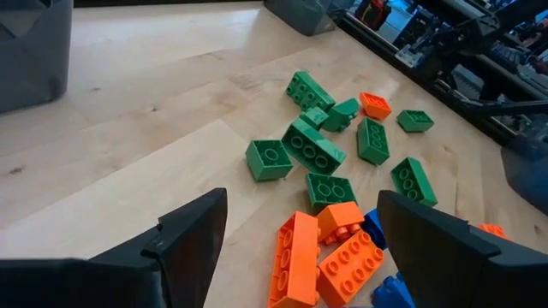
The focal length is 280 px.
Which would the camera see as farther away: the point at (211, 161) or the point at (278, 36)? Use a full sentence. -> Comparing the point at (211, 161) with the point at (278, 36), the object at greater depth is the point at (278, 36).
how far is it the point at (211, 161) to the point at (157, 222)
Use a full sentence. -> The point at (157, 222) lies at a distance from the point at (211, 161) of about 7.4 cm.
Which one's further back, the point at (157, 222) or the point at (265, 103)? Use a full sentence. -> Looking at the point at (157, 222) and the point at (265, 103), the one further back is the point at (265, 103).
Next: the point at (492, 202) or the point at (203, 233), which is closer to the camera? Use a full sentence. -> In the depth comparison of the point at (492, 202) and the point at (203, 233), the closer one is the point at (203, 233).
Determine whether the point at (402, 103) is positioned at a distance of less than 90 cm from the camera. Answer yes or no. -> Yes.
